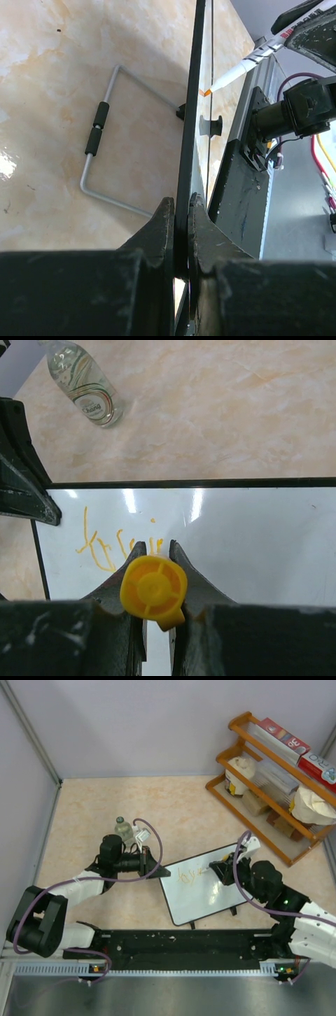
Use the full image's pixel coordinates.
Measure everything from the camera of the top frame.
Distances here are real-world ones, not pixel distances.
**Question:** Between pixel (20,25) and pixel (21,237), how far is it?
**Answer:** Approx. 17.7 cm

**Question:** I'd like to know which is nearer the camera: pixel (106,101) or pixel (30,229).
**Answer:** Pixel (30,229)

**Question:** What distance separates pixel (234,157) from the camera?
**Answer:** Approx. 44.5 cm

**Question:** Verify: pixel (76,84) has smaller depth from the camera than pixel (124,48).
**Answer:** Yes

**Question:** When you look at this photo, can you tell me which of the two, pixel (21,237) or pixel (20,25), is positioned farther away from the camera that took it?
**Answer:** Pixel (20,25)

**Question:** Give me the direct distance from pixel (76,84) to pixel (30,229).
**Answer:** Approx. 13.8 cm

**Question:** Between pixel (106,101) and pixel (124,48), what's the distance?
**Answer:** Approx. 8.2 cm

